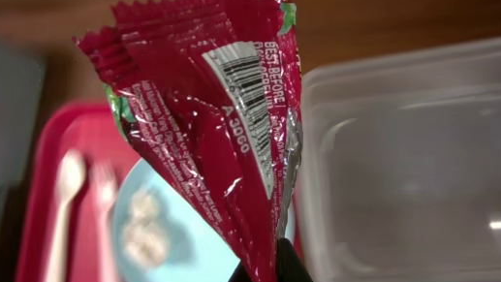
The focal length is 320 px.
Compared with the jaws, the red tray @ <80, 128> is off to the left.
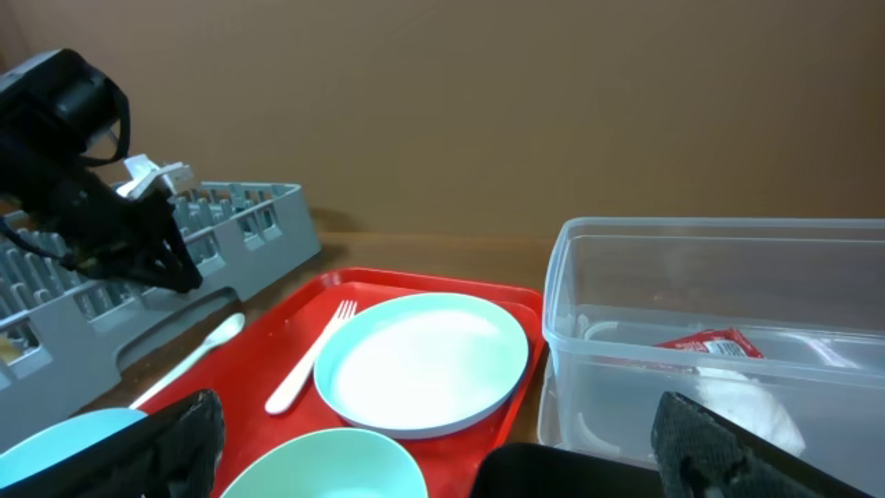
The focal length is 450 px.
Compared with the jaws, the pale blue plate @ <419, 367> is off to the left.
